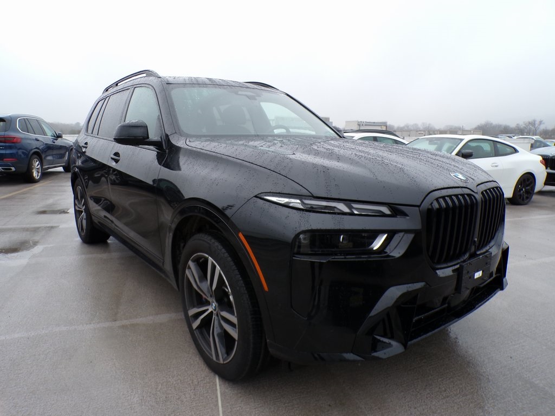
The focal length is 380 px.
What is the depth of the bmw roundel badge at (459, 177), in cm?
189.4
